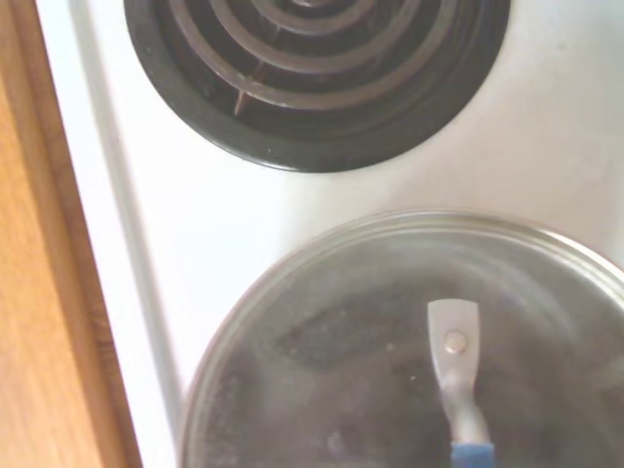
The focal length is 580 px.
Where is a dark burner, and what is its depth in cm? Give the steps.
Position in the image: (299, 85)
Edge pixels: (155, 85), (479, 85)
Span in pixels = 479 - 155 = 324 px
Actual span: about 16.0 cm
Depth = focal length * actual span / span in pixels = 580 * 16.0 / 324 = 28.6 cm
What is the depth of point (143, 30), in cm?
28.4
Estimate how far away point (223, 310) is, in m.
0.286
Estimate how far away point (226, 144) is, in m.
0.285
